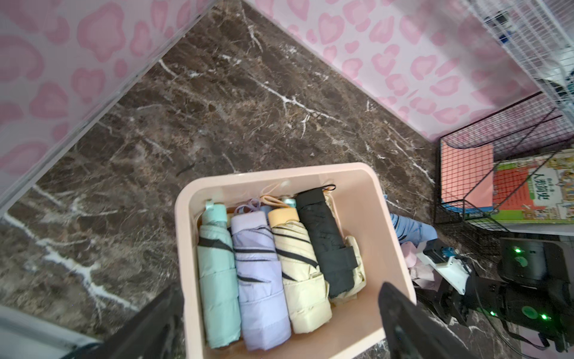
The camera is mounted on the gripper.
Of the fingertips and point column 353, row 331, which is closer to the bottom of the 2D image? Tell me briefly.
Point column 353, row 331 is nearer the bottom of the 2D image than the fingertips.
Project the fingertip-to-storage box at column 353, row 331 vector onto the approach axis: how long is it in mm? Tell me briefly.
88 mm from the fingertips.
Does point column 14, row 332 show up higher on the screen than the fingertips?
No.
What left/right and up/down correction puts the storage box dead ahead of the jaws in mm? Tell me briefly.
97 mm right and 198 mm down.
